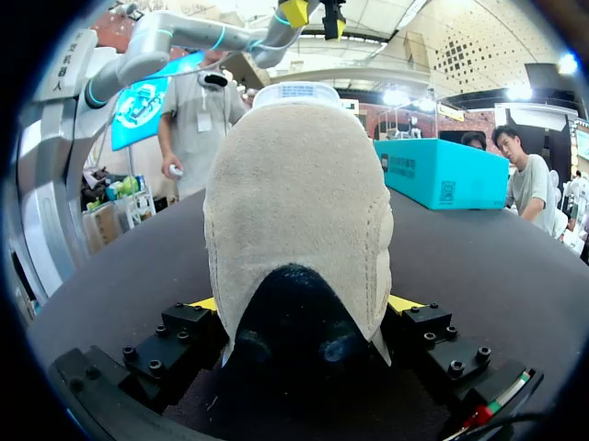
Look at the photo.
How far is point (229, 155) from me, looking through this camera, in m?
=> roughly 0.058 m
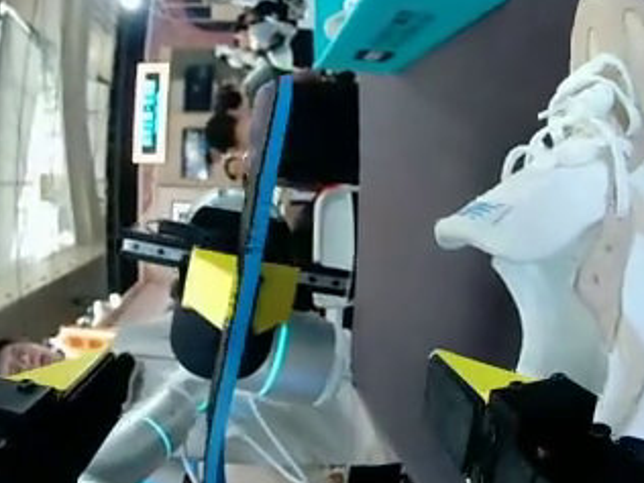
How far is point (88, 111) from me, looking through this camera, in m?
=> roughly 5.993 m
